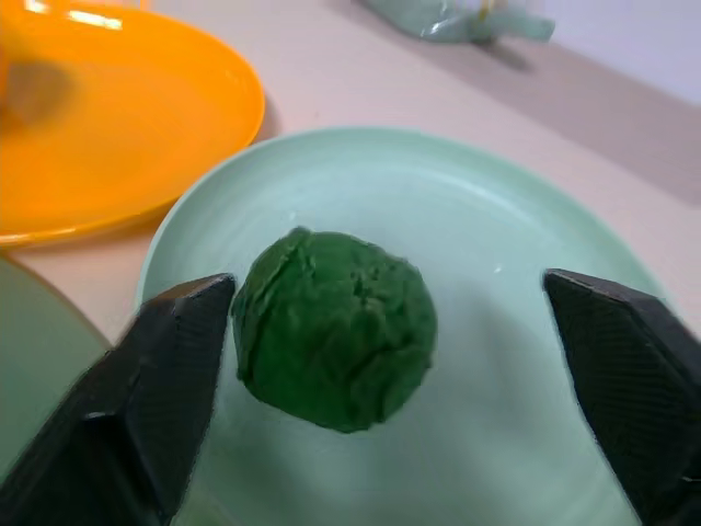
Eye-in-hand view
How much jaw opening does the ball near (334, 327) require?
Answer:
~50 millimetres
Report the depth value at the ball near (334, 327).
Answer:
~92 millimetres
